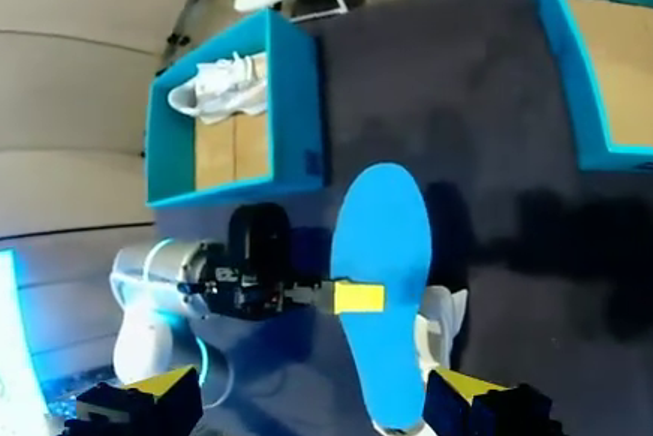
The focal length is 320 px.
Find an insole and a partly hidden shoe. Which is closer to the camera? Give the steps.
Insole: at (382, 250), depth ≈ 26.0 cm
Partly hidden shoe: at (442, 324), depth ≈ 36.0 cm
Compare the depths: 26.0 < 36.0
Answer: insole
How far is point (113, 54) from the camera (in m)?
1.578
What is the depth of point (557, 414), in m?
0.344
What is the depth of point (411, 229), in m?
0.251
